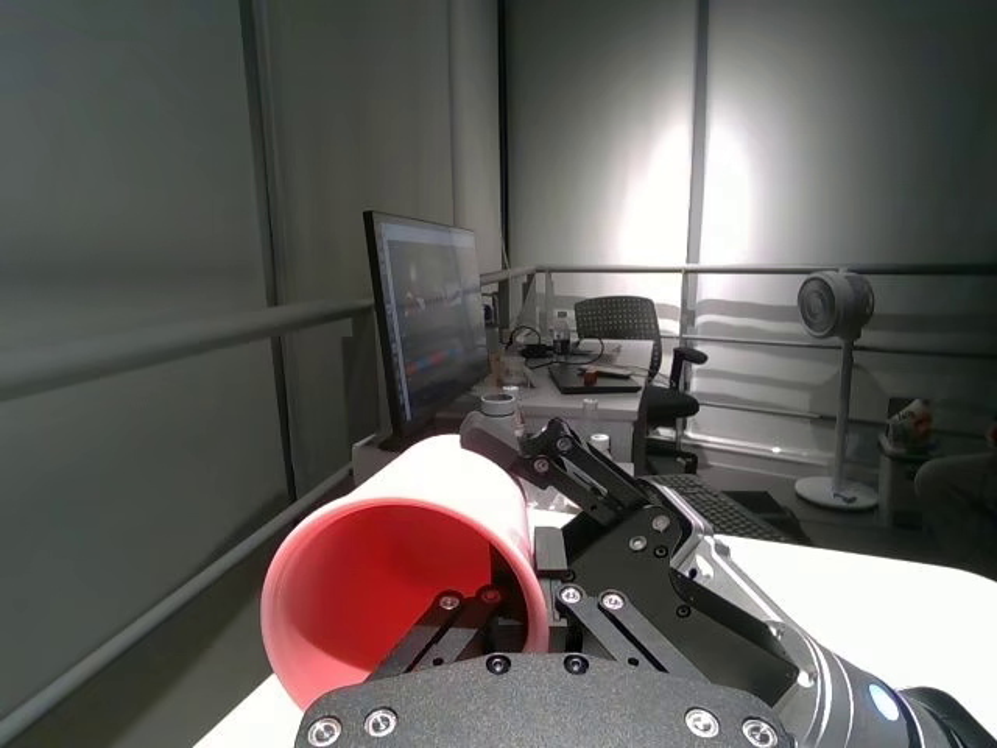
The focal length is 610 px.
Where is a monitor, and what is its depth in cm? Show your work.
Pixel: (424, 264)
Endpoints: (418, 220), (442, 405)
Size in pixels = sqrt((442 - 418)^2 + (405 - 220)^2) = 187 px
Physical size ≈ 36.6 cm
Depth = focal length * physical size / size in pixels = 610 * 36.6 / 187 = 119.4 cm
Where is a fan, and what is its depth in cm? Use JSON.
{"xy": [835, 303], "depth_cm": 239.9}
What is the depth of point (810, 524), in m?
2.492
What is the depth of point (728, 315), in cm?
299.3
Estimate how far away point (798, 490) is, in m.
2.740
